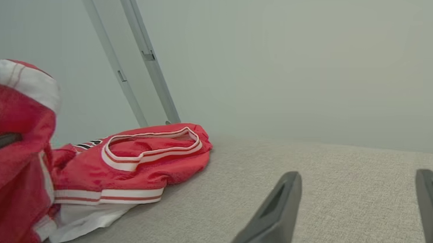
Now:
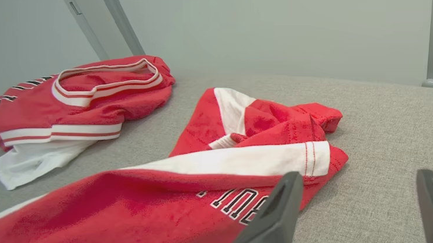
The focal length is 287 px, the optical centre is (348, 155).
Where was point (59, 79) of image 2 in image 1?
[109, 144]
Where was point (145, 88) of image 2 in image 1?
[186, 154]
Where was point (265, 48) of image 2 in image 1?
[290, 114]
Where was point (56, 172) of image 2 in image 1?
[99, 232]
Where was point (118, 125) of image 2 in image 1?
[160, 189]
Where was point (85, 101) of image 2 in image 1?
[132, 166]
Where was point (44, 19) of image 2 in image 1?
[93, 85]
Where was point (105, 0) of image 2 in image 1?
[148, 69]
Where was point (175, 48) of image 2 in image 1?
[206, 112]
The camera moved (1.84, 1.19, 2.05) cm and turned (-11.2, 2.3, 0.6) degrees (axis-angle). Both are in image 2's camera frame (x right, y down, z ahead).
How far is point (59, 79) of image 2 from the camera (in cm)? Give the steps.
Same point in image 1: (109, 144)
Lens distortion: too large to triangulate
Depth ≈ 35.0 cm
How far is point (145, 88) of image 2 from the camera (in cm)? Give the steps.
Same point in image 1: (186, 154)
Lens distortion: too large to triangulate
Depth ≈ 38.4 cm
